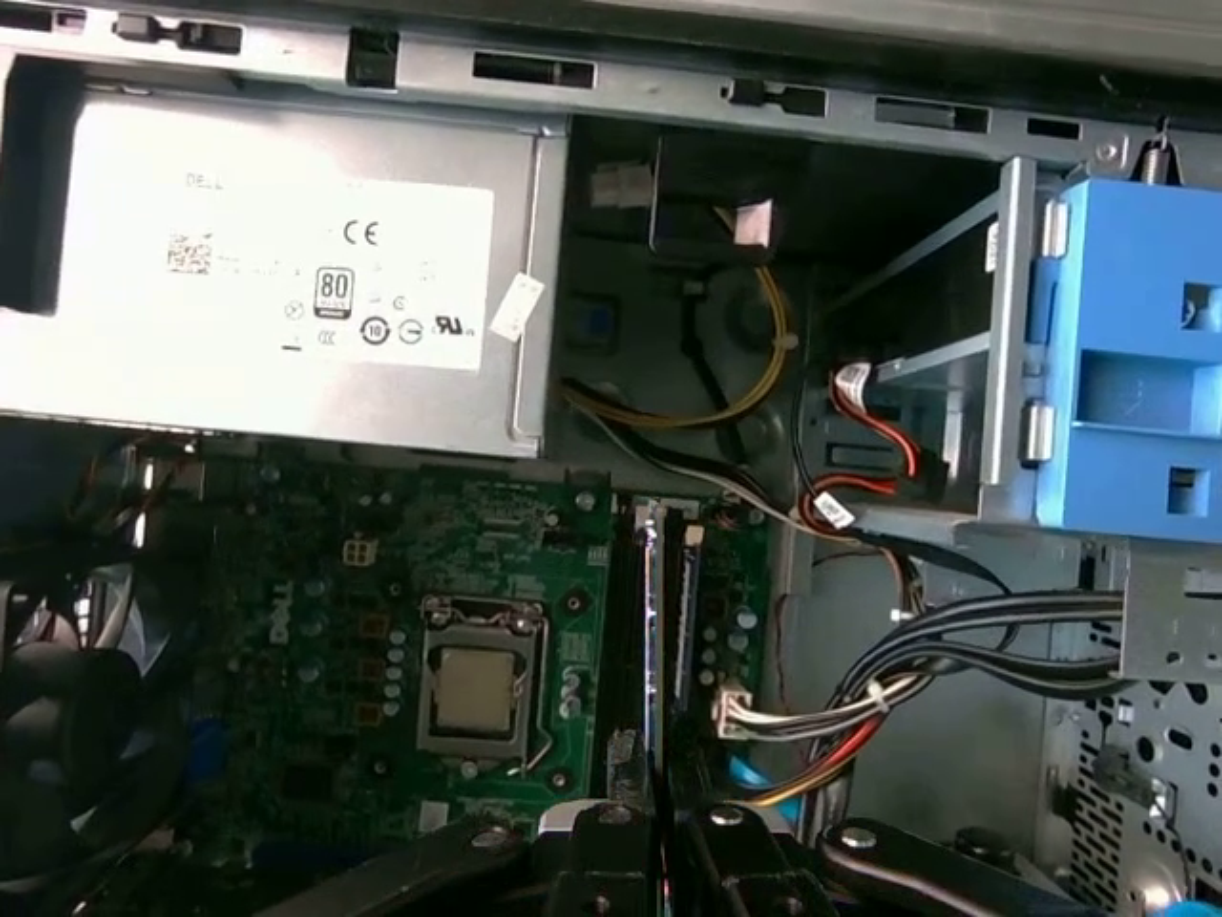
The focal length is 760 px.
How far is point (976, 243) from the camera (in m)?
0.202
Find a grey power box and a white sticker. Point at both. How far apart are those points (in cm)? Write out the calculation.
Grey power box: pixel (287, 270), depth ~ 17.6 cm
White sticker: pixel (335, 277), depth ~ 17.7 cm
Difference in the image plane ~ 1.1 cm
Depth difference = 17.7 - 17.6 = 0.1 cm
Straight-line distance = sqrt(difference in the image plane**2 + depth difference**2) = sqrt(1.1**2 + 0.1**2) = 1.1 cm
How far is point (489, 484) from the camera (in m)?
0.321
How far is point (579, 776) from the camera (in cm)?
31.8
